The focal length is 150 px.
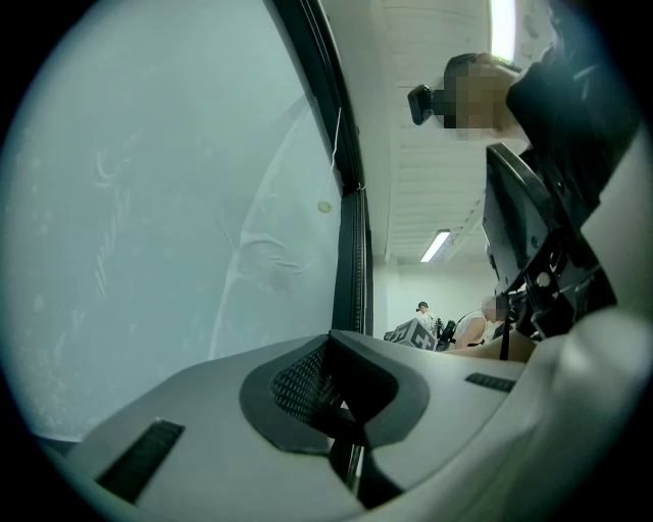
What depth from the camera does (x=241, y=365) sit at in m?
0.06

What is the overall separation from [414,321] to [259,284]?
251 millimetres

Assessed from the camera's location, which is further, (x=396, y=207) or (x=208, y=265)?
(x=396, y=207)

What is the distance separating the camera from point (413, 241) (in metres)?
3.11

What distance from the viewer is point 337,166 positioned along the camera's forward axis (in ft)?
1.99

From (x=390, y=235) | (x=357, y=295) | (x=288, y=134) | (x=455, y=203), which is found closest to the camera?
(x=288, y=134)

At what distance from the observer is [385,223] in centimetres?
262.9

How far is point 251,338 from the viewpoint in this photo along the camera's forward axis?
150 mm

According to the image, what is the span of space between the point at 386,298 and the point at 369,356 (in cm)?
369.0

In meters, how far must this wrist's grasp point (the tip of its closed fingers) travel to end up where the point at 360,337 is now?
0.02

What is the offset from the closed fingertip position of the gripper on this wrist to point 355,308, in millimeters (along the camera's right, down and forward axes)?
(78, 96, 351)

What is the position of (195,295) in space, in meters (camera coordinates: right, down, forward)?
(-0.103, 0.027, 0.096)

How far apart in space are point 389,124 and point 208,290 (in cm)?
186.5

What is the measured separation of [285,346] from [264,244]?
133mm

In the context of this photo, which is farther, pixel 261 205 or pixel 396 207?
pixel 396 207

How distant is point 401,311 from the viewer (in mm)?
3277

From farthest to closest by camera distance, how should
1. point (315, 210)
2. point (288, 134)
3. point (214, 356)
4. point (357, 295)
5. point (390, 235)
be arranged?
1. point (390, 235)
2. point (357, 295)
3. point (315, 210)
4. point (288, 134)
5. point (214, 356)

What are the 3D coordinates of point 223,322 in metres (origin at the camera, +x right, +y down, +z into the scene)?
(-0.095, 0.057, 0.119)

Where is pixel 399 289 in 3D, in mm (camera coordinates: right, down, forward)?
(1746, 704, 3528)

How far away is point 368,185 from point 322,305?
1924 mm

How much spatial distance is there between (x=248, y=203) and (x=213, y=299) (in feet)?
0.35

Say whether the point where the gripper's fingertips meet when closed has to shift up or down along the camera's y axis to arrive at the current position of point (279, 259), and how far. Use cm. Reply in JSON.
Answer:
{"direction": "up", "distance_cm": 5.5}

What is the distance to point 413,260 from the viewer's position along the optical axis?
377.9 cm

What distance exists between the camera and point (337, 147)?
1.698ft

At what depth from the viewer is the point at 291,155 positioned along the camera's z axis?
0.24 metres

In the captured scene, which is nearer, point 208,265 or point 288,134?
point 208,265

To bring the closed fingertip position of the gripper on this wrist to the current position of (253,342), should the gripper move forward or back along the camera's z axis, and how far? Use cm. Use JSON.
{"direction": "forward", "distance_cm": 4.2}
